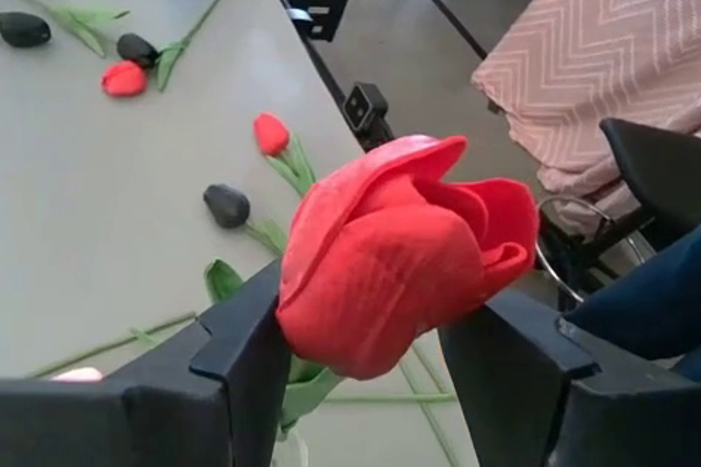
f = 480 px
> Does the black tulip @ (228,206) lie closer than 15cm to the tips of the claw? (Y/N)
N
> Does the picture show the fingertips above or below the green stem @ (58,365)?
above
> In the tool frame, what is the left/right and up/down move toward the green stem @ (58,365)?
19.9cm to the left, then 16.7cm down
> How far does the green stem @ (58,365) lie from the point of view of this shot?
33.8cm
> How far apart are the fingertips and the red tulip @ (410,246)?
3.5cm
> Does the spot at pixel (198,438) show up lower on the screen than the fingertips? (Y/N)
Y
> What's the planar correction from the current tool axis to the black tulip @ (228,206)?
9.6cm to the left, then 9.1cm down
